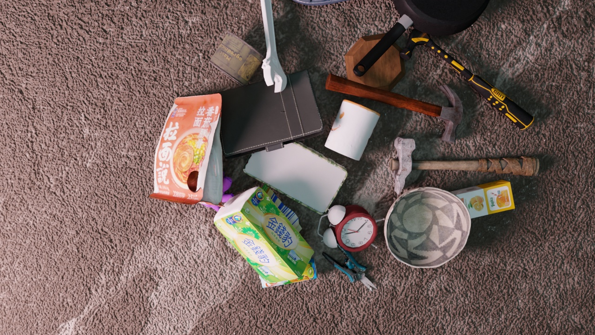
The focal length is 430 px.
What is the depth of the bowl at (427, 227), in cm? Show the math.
Opposite edges: (384, 227), (470, 227)
Actual size ≈ 18.4 cm
Size in pixels = 470 − 384 = 86 px
Depth = focal length × actual size / size in pixels = 430 × 18.4 / 86 = 92.0 cm
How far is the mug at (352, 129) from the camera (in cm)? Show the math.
Opposite edges: (362, 105), (340, 154)
Actual size ≈ 11.1 cm
Size in pixels = √((362 − 340)² + (154 − 105)²) = 54 px
Depth = focal length × actual size / size in pixels = 430 × 11.1 / 54 = 88.4 cm
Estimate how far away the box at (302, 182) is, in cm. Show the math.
Opposite edges: (251, 154), (333, 198)
Actual size ≈ 20.1 cm
Size in pixels = √((333 − 251)² + (198 − 154)²) = 93 px
Depth = focal length × actual size / size in pixels = 430 × 20.1 / 93 = 92.9 cm
